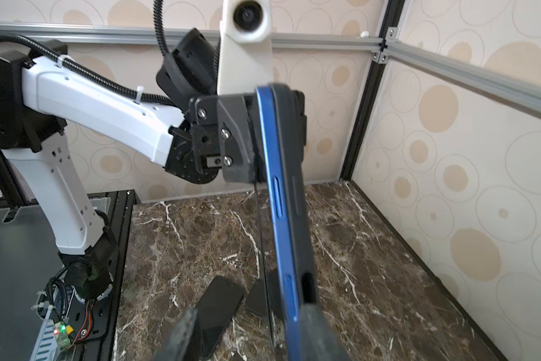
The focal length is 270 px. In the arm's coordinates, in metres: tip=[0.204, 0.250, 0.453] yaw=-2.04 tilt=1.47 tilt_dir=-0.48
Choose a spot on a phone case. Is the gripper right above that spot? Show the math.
Phone case: at (296, 193)
Spot straight below the gripper: below the picture
Offset right in the picture: about 0.021 m
Offset up in the picture: about 0.048 m
Picture right, in the arm's axes = (cos(yaw), sin(yaw)) = (cos(-2.04), sin(-2.04)) = (-0.452, -0.892)
Picture up, in the arm's axes = (-sin(yaw), cos(yaw)) = (0.892, -0.452)
Move = offset right * picture right + offset up * picture up = 0.021 * (-0.452, -0.892) + 0.048 * (0.892, -0.452) = (0.033, -0.040) m
New position = tip + move = (0.204, 0.250) + (0.033, -0.040) = (0.237, 0.210) m
Distance to move = sqrt(0.033^2 + (-0.040)^2) = 0.052 m
Lined up (within 0.02 m)? 0.052 >= 0.02, so no
